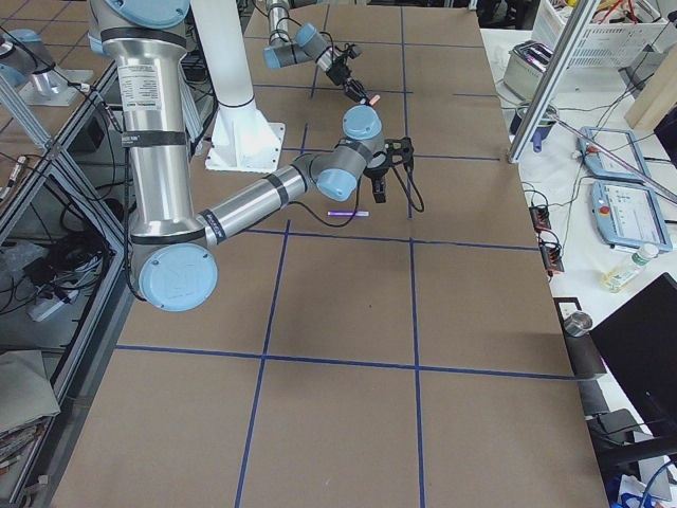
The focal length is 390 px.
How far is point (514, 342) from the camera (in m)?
1.047
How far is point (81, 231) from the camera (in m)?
2.119
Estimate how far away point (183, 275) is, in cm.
61.7
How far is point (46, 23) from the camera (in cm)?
208.1
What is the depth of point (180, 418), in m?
0.936
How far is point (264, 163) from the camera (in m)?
1.413
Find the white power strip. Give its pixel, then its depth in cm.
(37, 312), 186.8 cm
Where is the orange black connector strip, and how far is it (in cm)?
(552, 254), 128.0 cm
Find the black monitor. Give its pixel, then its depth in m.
(637, 344), 0.858 m
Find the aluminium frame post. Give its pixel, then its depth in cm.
(579, 24), 102.8 cm
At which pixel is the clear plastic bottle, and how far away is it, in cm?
(616, 278), 120.8 cm
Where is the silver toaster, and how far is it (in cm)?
(528, 61), 175.1 cm
